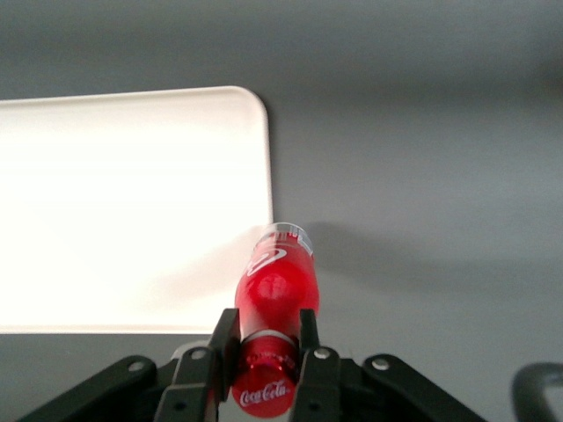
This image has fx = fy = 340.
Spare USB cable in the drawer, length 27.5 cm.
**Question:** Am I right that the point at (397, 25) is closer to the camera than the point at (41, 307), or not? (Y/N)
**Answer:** Y

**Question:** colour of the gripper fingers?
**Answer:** Black

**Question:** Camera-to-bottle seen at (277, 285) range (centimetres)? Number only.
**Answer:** 18.2

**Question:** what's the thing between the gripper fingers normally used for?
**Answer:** It's normally used for holding a drink.

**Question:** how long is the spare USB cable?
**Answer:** The spare USB cable is 27.5 cm long.

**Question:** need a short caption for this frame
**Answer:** A robot gripper holds a small Coca-Cola bottle beside a white tray on a grey surface.

